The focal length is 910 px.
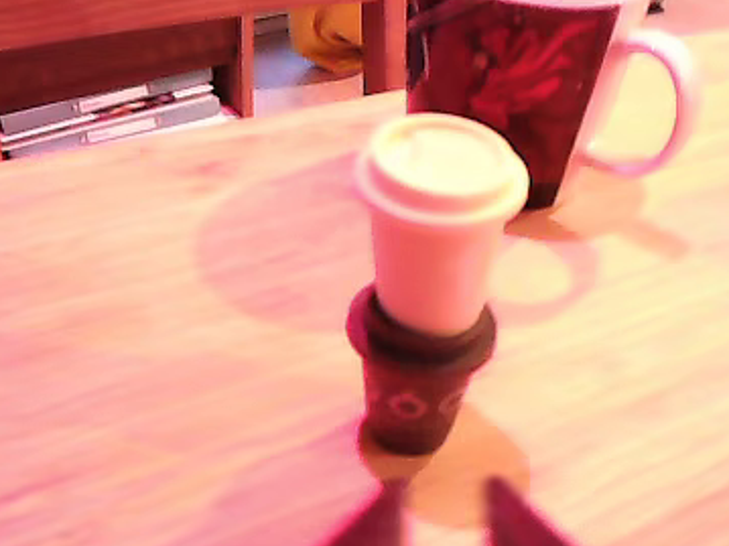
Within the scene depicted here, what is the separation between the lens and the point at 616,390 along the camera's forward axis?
26.0 cm

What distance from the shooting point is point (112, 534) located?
0.699 feet

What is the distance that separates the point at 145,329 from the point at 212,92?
123.6 cm

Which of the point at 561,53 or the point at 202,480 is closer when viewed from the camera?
the point at 202,480

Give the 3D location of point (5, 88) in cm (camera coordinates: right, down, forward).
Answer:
(-47.9, -24.6, 126.3)

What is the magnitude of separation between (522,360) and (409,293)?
0.079 meters

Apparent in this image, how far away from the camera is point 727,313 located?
291 millimetres

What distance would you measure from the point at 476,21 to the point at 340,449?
5.43 inches

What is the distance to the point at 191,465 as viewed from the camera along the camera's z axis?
0.753 feet

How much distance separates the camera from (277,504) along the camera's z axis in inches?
8.75

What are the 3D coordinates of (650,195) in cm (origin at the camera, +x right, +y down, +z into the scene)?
(10.8, -2.9, 34.2)

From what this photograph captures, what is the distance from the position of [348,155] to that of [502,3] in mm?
95

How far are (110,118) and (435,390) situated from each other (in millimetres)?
1241

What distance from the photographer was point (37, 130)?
131.5 cm

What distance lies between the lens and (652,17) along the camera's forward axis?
7.649ft

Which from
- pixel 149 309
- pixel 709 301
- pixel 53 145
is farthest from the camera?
pixel 53 145

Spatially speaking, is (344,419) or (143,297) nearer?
(344,419)

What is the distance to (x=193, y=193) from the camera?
0.321 metres

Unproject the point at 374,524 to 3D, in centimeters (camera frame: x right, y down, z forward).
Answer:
(0.1, 3.1, 11.0)

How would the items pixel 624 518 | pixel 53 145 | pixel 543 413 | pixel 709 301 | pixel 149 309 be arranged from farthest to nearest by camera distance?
1. pixel 53 145
2. pixel 709 301
3. pixel 149 309
4. pixel 543 413
5. pixel 624 518

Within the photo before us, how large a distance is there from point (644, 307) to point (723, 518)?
81 millimetres

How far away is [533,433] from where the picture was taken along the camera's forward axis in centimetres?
24.5

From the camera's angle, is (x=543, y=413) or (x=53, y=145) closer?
(x=543, y=413)
